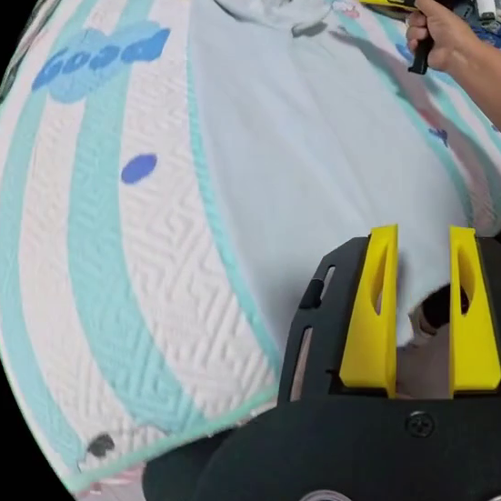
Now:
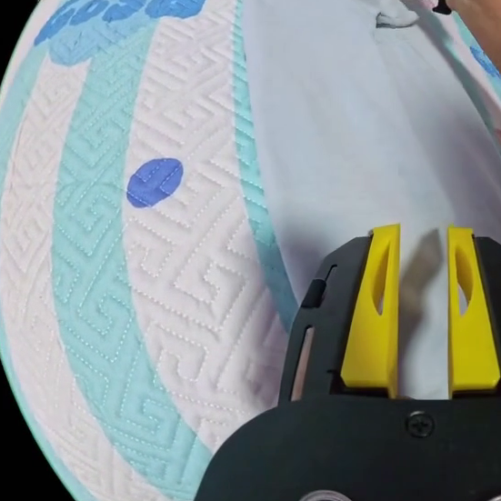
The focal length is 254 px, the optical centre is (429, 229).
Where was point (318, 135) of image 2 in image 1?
[246, 127]
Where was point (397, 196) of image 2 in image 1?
[307, 162]
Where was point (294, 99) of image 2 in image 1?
[228, 106]
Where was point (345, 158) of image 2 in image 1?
[266, 140]
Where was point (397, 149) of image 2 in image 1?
[309, 130]
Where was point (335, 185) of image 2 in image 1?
[258, 157]
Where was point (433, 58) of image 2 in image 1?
[350, 59]
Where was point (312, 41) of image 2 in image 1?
[242, 63]
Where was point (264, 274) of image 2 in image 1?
[207, 217]
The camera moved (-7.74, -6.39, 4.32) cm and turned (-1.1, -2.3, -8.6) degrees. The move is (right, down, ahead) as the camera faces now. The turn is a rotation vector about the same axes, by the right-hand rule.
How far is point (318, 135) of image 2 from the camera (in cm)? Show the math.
In image 1: (246, 127)
Lens distortion: too large to triangulate
Depth by eye: about 16.4 cm
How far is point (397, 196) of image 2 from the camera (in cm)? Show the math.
In image 1: (307, 162)
Lens distortion: too large to triangulate
Depth by eye: about 19.8 cm
